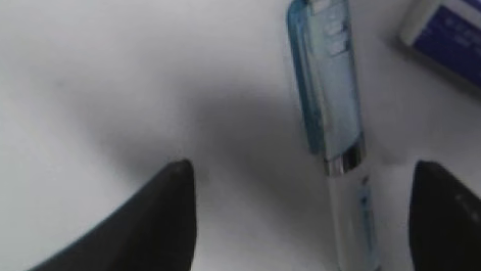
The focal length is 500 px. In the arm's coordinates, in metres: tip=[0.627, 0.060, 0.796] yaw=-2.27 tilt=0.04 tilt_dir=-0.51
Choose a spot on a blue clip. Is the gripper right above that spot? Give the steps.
Blue clip: at (302, 63)
Where the gripper would land: (300, 151)
Offset right in the image ≈ 0.000 m
Offset up in the image ≈ 0.028 m
Image right, in the arm's axes = (cos(yaw), sin(yaw)) = (cos(-2.27), sin(-2.27)) = (-0.644, -0.765)
Image up, in the arm's axes = (-sin(yaw), cos(yaw)) = (0.765, -0.644)
Move = offset right × image right + offset up × image up = 0.000 × (-0.644, -0.765) + 0.028 × (0.765, -0.644) = (0.021, -0.018) m
New position = tip + move = (0.627, 0.060) + (0.021, -0.018) = (0.648, 0.042) m
Distance to move = √(0.021² + (-0.018)²) = 0.028 m
Lined up (within 0.02 m)? 0.028 ≥ 0.02, so no
